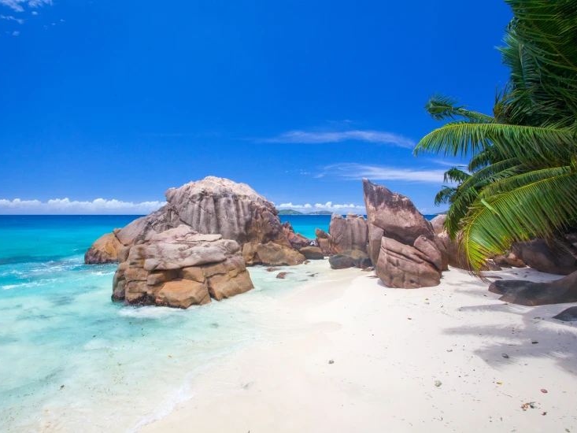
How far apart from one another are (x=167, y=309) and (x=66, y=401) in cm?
587

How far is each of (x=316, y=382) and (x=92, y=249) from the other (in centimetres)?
2605

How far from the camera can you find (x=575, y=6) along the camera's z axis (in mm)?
4614

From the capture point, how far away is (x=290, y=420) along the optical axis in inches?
208

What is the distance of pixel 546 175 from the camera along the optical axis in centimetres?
676

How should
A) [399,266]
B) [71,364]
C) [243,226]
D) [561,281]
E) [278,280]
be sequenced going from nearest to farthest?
[71,364]
[561,281]
[399,266]
[278,280]
[243,226]

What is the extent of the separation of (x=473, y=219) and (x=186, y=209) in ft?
73.9

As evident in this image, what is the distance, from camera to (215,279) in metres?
14.1

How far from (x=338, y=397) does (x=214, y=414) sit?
227cm

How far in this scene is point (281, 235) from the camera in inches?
1110

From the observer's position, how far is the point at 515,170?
9.24 meters

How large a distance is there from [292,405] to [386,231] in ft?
38.5

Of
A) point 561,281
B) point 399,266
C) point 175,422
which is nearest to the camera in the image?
point 175,422

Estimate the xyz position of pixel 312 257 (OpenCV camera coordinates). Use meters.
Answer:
(1.92, 3.47, 26.64)

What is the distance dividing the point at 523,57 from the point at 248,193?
2473 cm

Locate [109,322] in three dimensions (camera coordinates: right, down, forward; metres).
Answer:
(-6.55, 3.85, 11.13)

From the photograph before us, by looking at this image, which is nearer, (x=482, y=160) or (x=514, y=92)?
(x=514, y=92)

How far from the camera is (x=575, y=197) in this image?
575cm

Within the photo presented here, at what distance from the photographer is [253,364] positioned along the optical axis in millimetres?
7459

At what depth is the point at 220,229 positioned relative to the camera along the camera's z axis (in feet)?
82.3

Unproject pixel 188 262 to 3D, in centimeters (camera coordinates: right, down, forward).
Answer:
(-446, 204, 1375)

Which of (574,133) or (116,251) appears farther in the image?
(116,251)

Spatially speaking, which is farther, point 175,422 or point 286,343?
point 286,343
